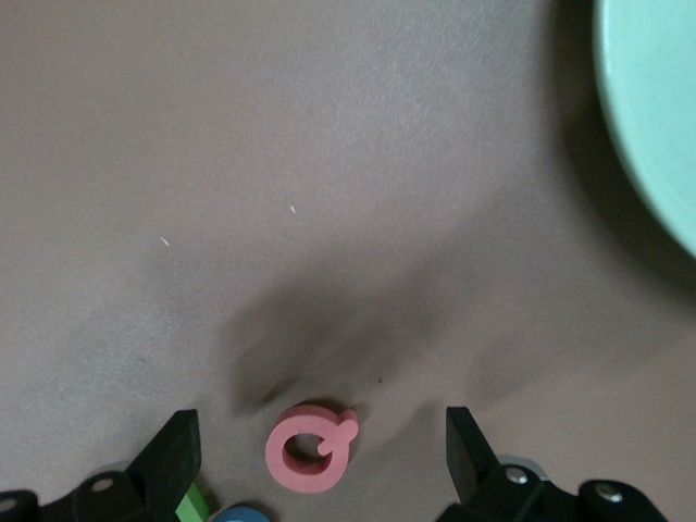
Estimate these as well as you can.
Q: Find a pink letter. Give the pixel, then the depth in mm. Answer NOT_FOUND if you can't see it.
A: column 309, row 448, 170 millimeters
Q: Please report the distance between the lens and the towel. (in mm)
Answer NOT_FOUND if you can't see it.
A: NOT_FOUND
